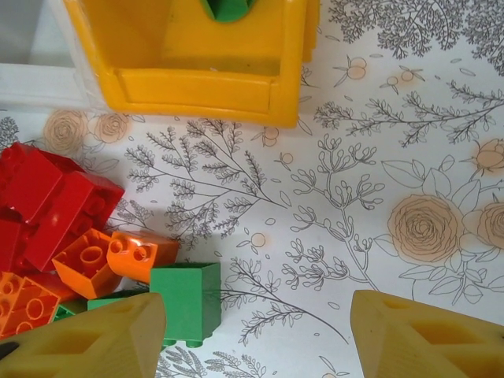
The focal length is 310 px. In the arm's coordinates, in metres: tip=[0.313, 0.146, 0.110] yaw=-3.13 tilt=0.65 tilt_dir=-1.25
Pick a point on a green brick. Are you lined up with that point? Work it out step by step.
Green brick: at (185, 303)
Going straight down, the gripper lands at: (292, 274)
Offset right in the picture ≈ -0.054 m
Offset up in the picture ≈ -0.013 m
Picture right, in the arm's axes = (cos(yaw), sin(yaw)) = (cos(-3.13), sin(-3.13)) = (-1.000, -0.012)
Picture up, in the arm's axes = (-sin(yaw), cos(yaw)) = (0.012, -1.000)
Move = offset right · picture right + offset up · picture up = -0.054 · (-1.000, -0.012) + (-0.013) · (0.012, -1.000) = (0.054, 0.014) m
New position = tip + move = (0.313, 0.146) + (0.054, 0.014) = (0.367, 0.160) m
Distance to move = √(0.054² + 0.014²) = 0.056 m
Lined up (within 0.02 m)? 0.056 ≥ 0.02, so no
